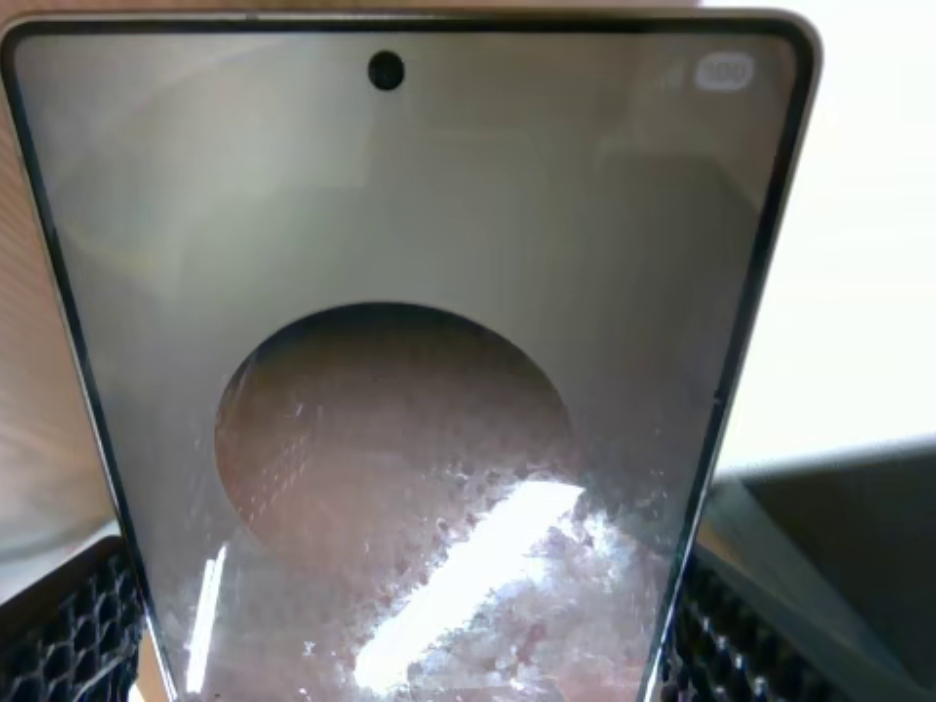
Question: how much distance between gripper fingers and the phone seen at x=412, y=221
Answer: 5.4 centimetres.

